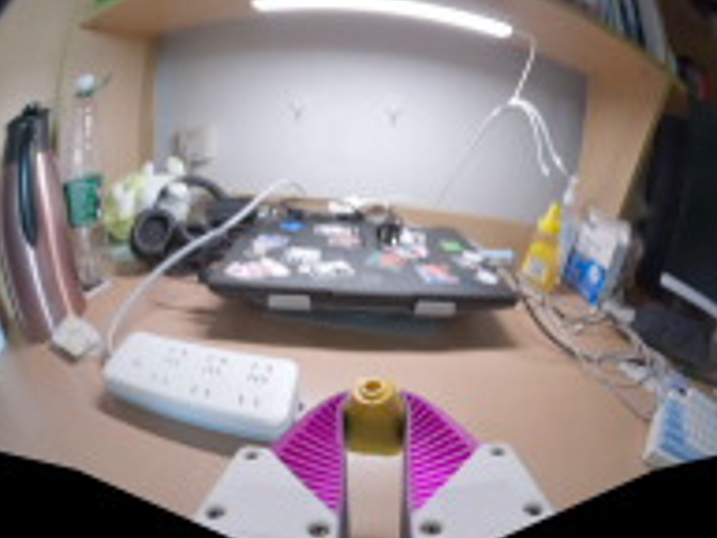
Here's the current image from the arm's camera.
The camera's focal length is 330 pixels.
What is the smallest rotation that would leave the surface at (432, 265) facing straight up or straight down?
0°

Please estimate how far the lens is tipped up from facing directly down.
65°

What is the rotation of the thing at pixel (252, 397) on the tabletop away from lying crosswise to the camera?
2°

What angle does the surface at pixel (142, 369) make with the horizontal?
0°

